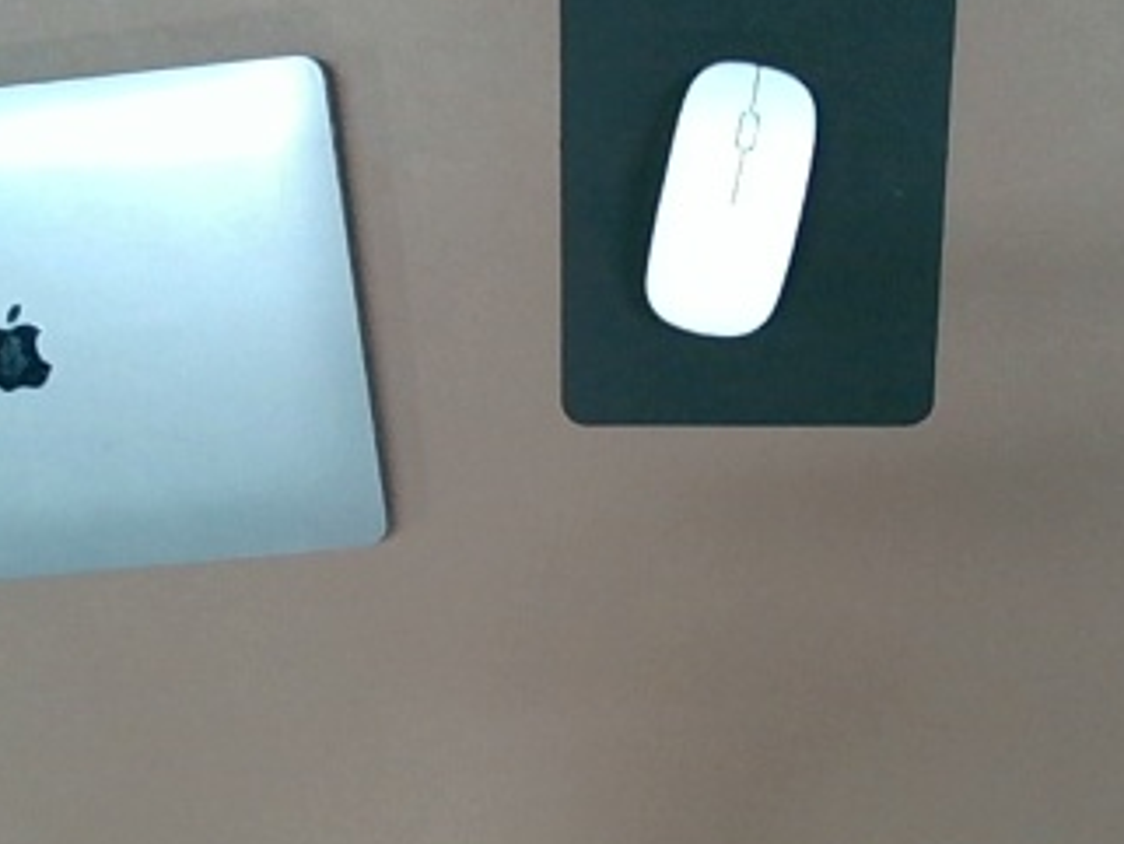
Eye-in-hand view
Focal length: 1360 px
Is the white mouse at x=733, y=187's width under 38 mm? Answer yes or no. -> No
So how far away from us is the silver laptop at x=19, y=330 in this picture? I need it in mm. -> About 583 mm
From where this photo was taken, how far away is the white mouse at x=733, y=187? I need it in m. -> About 0.554 m
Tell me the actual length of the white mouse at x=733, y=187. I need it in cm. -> About 11.2 cm
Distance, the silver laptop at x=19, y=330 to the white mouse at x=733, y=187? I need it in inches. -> About 12.3 in
